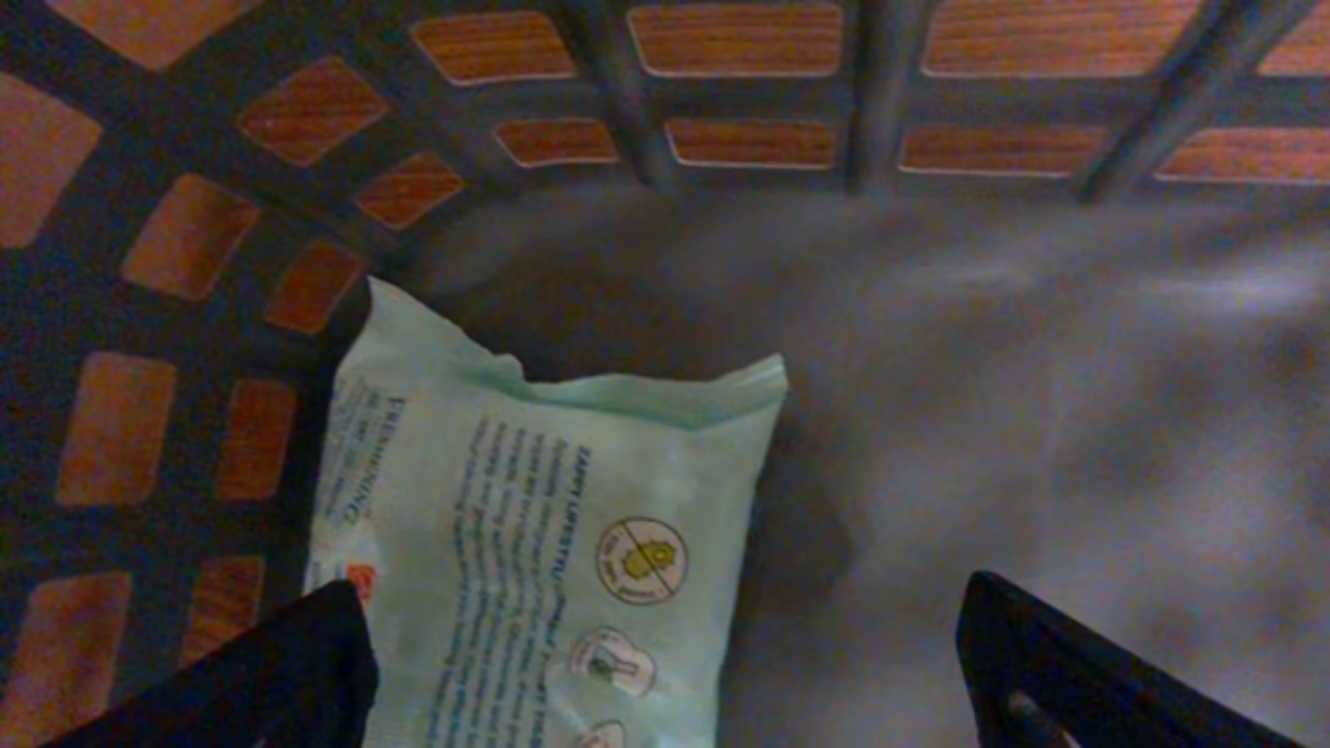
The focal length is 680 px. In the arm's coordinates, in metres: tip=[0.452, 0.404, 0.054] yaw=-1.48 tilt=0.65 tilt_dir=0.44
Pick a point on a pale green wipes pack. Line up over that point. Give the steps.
Pale green wipes pack: at (543, 551)
Going straight down, the gripper lands at: (669, 607)
Offset right in the picture ≈ -0.017 m
Offset up in the picture ≈ 0.008 m
Picture right, in the arm's axes = (cos(yaw), sin(yaw)) = (cos(-1.48), sin(-1.48)) = (0.091, -0.996)
Picture up, in the arm's axes = (-sin(yaw), cos(yaw)) = (0.996, 0.091)
Move = offset right · picture right + offset up · picture up = -0.017 · (0.091, -0.996) + 0.008 · (0.996, 0.091) = (0.006, 0.018) m
Goal = tip + move = (0.452, 0.404) + (0.006, 0.018) = (0.458, 0.422) m
Distance to move = √(0.006² + 0.018²) = 0.019 m
Lined up already (within 0.02 m)? 0.019 < 0.02, so yes
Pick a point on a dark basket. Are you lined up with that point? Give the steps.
Dark basket: at (998, 331)
Going straight down, the gripper lands at: (669, 607)
Offset right in the picture ≈ 0.052 m
Offset up in the picture ≈ 0.044 m
Picture right, in the arm's axes = (cos(yaw), sin(yaw)) = (cos(-1.48), sin(-1.48)) = (0.091, -0.996)
Picture up, in the arm's axes = (-sin(yaw), cos(yaw)) = (0.996, 0.091)
Move = offset right · picture right + offset up · picture up = 0.052 · (0.091, -0.996) + 0.044 · (0.996, 0.091) = (0.049, -0.048) m
Goal = tip + move = (0.452, 0.404) + (0.049, -0.048) = (0.501, 0.356) m
Distance to move = √(0.049² + (-0.048)²) = 0.069 m
Lined up (within 0.02 m)? 0.069 ≥ 0.02, so no
